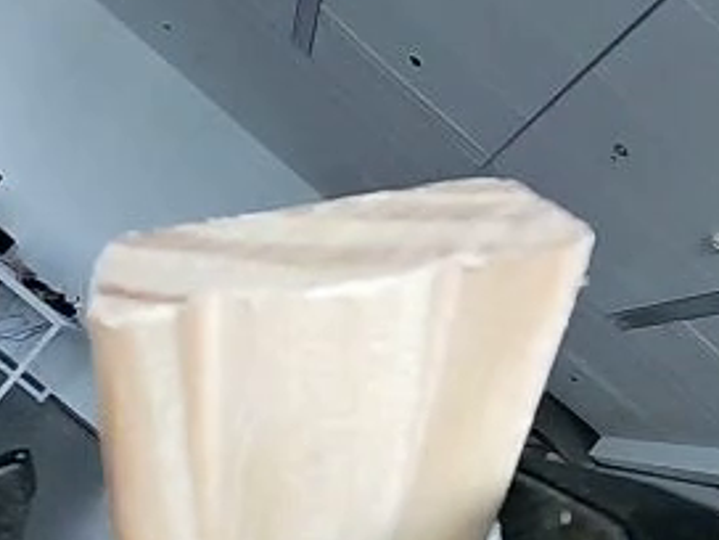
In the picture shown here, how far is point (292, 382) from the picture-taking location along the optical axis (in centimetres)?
7.5

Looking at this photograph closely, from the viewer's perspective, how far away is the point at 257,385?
0.074 metres

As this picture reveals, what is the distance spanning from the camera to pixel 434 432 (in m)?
0.082

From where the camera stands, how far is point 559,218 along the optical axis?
8.9 cm

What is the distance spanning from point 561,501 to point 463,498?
11 mm

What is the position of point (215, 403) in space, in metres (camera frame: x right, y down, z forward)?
(-0.014, 0.013, 0.074)

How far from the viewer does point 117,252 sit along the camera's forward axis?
0.086 m

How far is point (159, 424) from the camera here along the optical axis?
0.074 m

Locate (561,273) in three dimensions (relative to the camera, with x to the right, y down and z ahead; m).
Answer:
(0.020, 0.001, 0.086)

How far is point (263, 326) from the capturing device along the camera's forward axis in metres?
0.073

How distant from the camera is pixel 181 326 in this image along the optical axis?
71 mm

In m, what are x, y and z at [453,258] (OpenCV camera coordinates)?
(0.009, -0.001, 0.079)

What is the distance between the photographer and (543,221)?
0.289 feet
